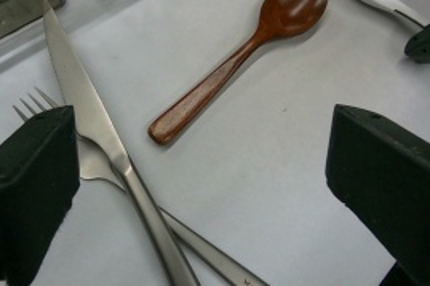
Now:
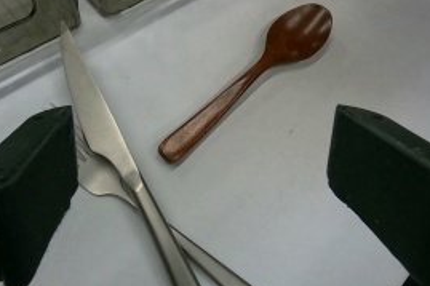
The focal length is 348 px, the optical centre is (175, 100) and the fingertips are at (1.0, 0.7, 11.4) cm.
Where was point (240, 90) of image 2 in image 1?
[232, 68]
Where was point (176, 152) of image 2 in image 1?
[167, 134]
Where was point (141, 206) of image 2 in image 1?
[131, 190]
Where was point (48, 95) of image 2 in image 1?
[34, 78]
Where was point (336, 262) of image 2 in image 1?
[330, 243]
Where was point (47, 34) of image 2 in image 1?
[31, 14]
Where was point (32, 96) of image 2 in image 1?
[18, 79]
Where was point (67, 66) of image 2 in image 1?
[52, 47]
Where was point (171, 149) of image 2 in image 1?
[162, 130]
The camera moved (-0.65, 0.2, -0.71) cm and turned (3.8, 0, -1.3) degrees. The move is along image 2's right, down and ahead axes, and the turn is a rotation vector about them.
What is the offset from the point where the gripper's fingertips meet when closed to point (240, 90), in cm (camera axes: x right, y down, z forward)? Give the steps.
In image 1: (232, 68)
Lens distortion: small
Corrected for the turn = (232, 68) rotated by (-3.8, 0, 1.3) degrees = (232, 92)
Disparity in x = 232 - 240 = -8 px, too small to triangulate
Estimated depth ≈ 24.4 cm
Right of the camera = (x - centre x) * depth / focal length = (240 - 175) * 24.4 / 348 = 4.6 cm
Down from the camera = (y - centre y) * depth / focal length = (90 - 100) * 24.4 / 348 = -0.7 cm
Offset = (right, down, depth) - fingertips = (4.6, -0.7, 24.4) - (1.0, 0.7, 11.4) = (3.6, -1.4, 13.0) cm
Between the fingers? no
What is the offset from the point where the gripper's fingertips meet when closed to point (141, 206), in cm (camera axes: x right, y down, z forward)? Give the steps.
In image 1: (131, 190)
Lens distortion: small
Corrected for the turn = (131, 190) rotated by (-3.8, 0, 1.3) degrees = (128, 214)
Disparity in x = 128 - 141 = -13 px
Pixels from centre = 128 - 175 = -47 px
Depth = (focal length * move right - pixels from centre * move ahead) / disparity = (348 * (-0.65) - (-47) * (-0.71)) / (-13) = (-226.2 - 33.37) / (-13) = -259.57 / (-13) = 20.0 cm
Right of the camera = (x - centre x) * depth / focal length = (141 - 175) * 20.0 / 348 = -2.0 cm
Down from the camera = (y - centre y) * depth / focal length = (206 - 100) * 20.0 / 348 = 6.1 cm
Offset = (right, down, depth) - fingertips = (-2.0, 6.1, 20.0) - (1.0, 0.7, 11.4) = (-3.0, 5.4, 8.6) cm
Between the fingers? no
